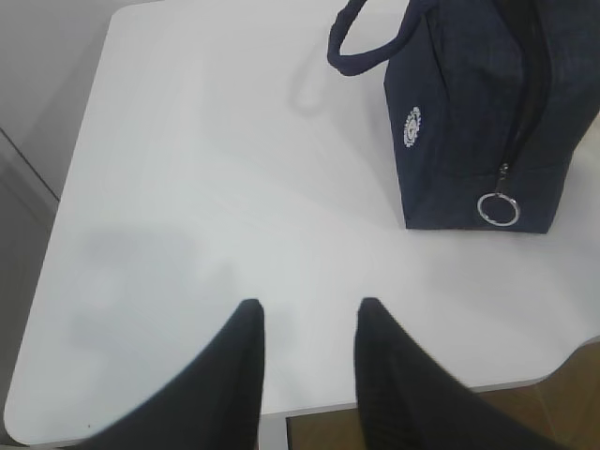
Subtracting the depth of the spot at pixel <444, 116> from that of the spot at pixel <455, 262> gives 6.4 cm.
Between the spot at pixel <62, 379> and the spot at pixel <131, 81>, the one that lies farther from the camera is the spot at pixel <131, 81>.
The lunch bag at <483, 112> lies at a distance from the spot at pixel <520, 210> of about 10.2 cm.
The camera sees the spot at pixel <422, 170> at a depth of 36.0 cm.
